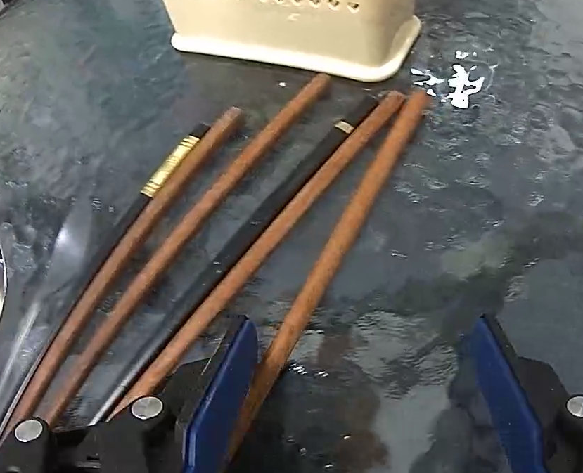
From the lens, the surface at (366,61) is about 7.2 inches away.
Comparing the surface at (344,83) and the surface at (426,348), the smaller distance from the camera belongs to the surface at (426,348).
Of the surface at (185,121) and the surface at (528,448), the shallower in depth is the surface at (528,448).
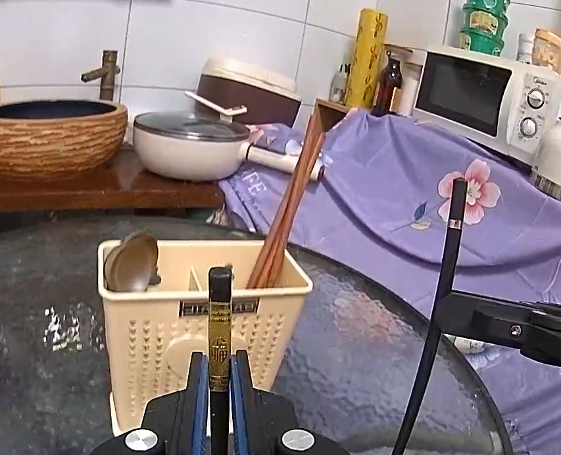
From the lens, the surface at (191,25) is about 44.7 inches away.
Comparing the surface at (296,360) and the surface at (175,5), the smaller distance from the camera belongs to the surface at (296,360).
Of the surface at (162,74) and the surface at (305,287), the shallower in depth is the surface at (305,287).
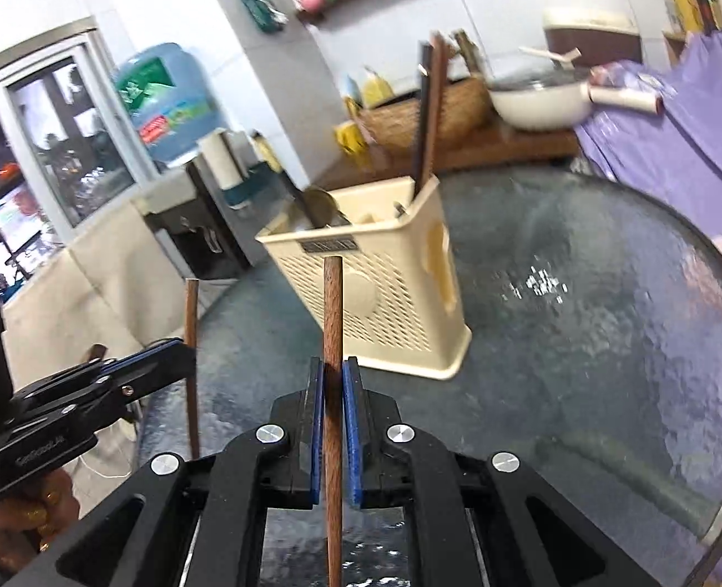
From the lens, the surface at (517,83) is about 24.3 inches away.
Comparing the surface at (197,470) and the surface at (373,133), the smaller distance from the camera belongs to the surface at (197,470).
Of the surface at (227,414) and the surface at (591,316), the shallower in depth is the surface at (591,316).
